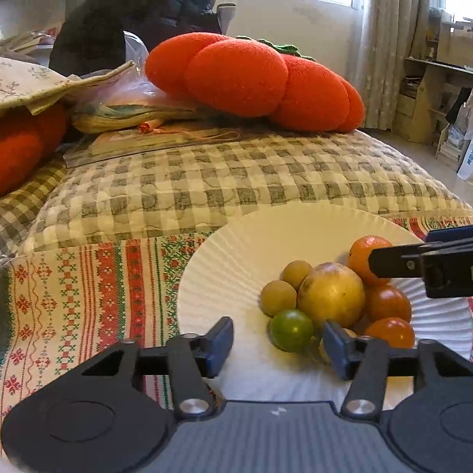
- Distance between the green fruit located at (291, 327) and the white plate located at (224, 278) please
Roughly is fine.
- 7 cm
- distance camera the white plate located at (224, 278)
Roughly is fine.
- 21 cm
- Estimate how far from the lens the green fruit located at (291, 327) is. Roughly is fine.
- 18 cm
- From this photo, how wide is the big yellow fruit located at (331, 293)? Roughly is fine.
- 4 cm
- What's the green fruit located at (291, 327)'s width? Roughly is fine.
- 3 cm
